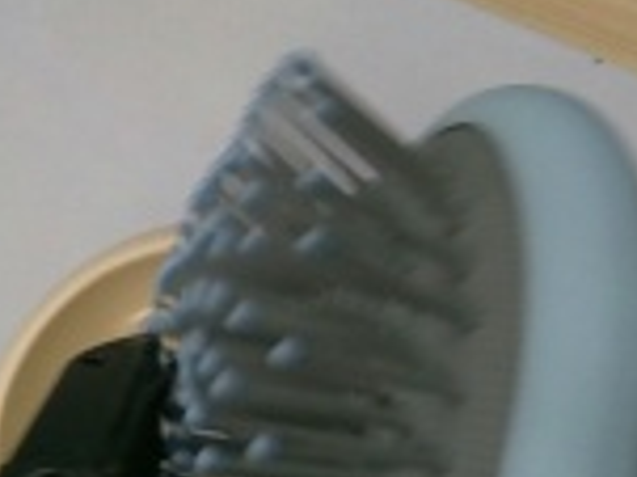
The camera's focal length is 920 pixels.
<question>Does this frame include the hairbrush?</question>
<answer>Yes.</answer>
